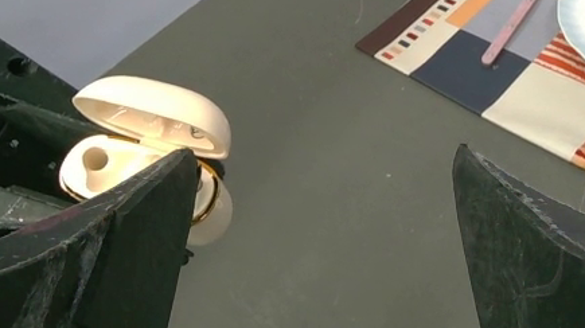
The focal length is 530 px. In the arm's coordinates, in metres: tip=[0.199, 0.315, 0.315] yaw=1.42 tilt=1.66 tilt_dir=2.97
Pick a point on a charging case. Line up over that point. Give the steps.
Charging case: pixel (152, 117)
Where the gripper would land: below the picture
Offset right in the picture ≈ -0.055 m
Offset up in the picture ≈ 0.020 m
Picture right, in the arm's axes = (cos(yaw), sin(yaw)) = (cos(1.42), sin(1.42)) = (0.150, 0.989)
Picture up, in the arm's axes = (-sin(yaw), cos(yaw)) = (-0.989, 0.150)
Move = offset right * picture right + offset up * picture up = -0.055 * (0.150, 0.989) + 0.020 * (-0.989, 0.150) = (-0.028, -0.051) m
Goal = tip + move = (0.199, 0.315) + (-0.028, -0.051) = (0.171, 0.264) m
Distance to move = sqrt((-0.028)^2 + (-0.051)^2) = 0.058 m
Already lined up (within 0.02 m)? 0.058 >= 0.02, so no
